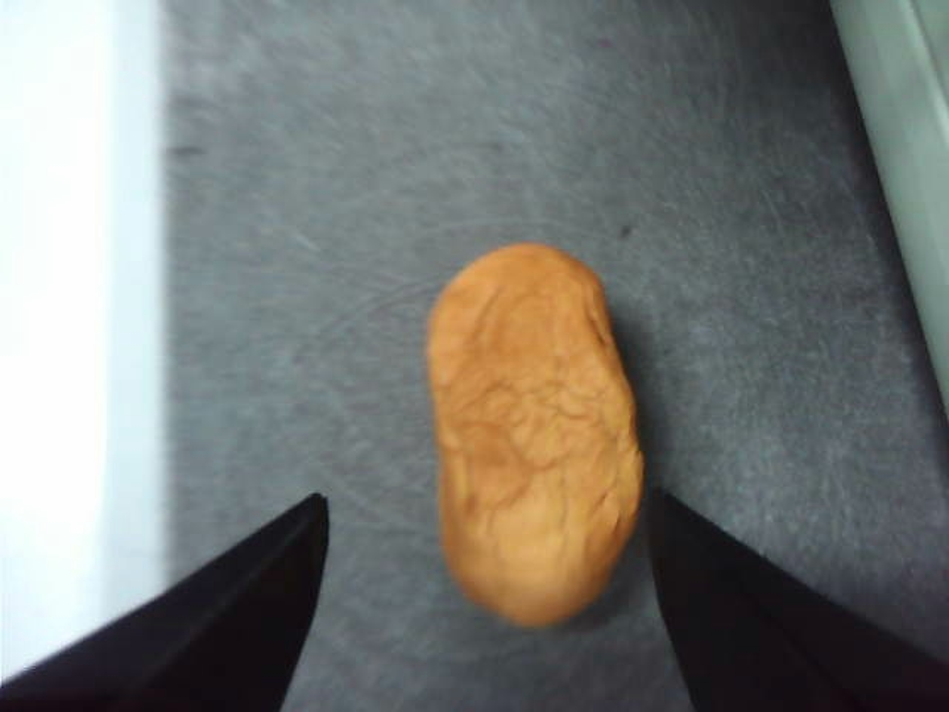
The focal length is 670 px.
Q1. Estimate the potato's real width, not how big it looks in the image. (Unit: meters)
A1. 0.045 m.

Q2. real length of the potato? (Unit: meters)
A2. 0.089 m.

